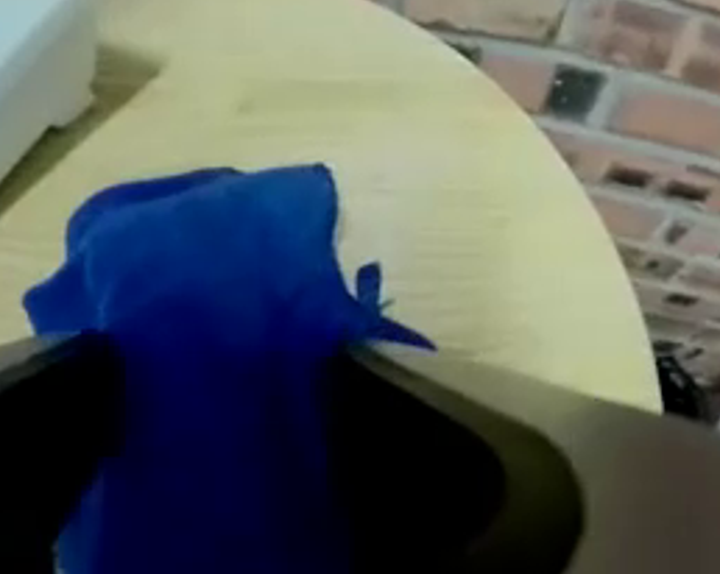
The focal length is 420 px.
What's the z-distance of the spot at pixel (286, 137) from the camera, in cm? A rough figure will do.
~17 centimeters
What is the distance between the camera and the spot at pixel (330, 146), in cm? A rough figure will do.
~17 centimeters
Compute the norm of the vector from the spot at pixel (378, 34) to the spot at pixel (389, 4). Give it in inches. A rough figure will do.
~4 inches
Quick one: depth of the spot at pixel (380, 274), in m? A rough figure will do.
~0.15 meters
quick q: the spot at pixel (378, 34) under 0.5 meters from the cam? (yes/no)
yes
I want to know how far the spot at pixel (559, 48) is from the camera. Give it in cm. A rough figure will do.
~28 centimeters
